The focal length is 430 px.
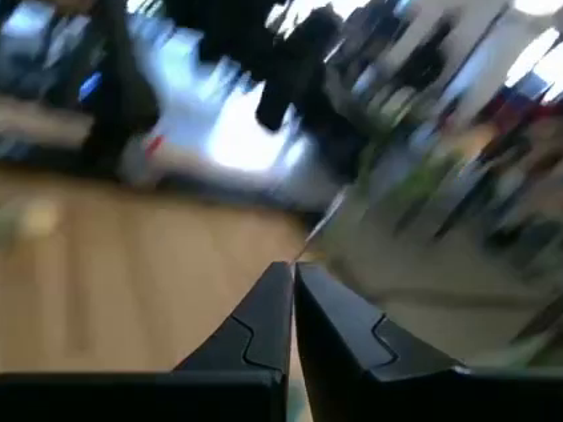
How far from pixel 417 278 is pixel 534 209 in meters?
1.998

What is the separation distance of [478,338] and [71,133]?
265.8 centimetres

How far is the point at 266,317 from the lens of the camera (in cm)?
7.4

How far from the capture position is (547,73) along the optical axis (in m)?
3.825

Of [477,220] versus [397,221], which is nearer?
[397,221]

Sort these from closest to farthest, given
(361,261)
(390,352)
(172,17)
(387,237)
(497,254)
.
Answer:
(390,352)
(172,17)
(361,261)
(387,237)
(497,254)

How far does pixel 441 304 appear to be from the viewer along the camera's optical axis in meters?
2.770

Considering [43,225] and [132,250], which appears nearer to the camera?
[43,225]

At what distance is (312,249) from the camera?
2.214 ft

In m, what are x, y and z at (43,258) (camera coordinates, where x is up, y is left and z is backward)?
(-0.051, 0.255, -0.446)

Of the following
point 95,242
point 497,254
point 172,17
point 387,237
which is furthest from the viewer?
point 497,254

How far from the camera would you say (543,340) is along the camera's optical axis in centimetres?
301.4

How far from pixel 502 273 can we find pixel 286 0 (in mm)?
3996

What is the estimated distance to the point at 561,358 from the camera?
2.923 metres

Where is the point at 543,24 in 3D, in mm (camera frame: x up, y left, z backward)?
(1576, -2213, -3720)

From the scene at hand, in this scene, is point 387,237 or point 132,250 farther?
point 387,237

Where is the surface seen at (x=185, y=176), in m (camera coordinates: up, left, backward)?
(0.057, 0.158, -0.700)

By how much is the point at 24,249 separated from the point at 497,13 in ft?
13.886

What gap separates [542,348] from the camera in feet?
9.596

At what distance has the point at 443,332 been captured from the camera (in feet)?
8.179

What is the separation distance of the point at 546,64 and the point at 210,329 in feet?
14.135

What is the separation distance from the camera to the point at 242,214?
73.9cm

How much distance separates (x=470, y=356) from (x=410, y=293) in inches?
18.40
